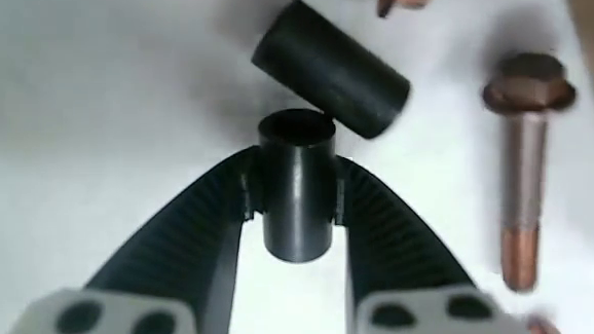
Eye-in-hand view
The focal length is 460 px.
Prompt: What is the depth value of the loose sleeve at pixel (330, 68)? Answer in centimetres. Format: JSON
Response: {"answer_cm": 10.3}

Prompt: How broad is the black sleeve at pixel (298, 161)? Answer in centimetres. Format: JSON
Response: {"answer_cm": 2.1}

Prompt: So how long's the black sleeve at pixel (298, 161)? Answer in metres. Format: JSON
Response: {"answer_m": 0.038}

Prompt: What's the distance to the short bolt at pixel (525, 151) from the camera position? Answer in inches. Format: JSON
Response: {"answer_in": 4.5}

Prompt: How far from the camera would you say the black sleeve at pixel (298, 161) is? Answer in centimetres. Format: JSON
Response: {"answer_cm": 10.5}

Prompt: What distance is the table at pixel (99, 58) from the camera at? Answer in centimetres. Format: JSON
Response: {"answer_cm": 11.5}

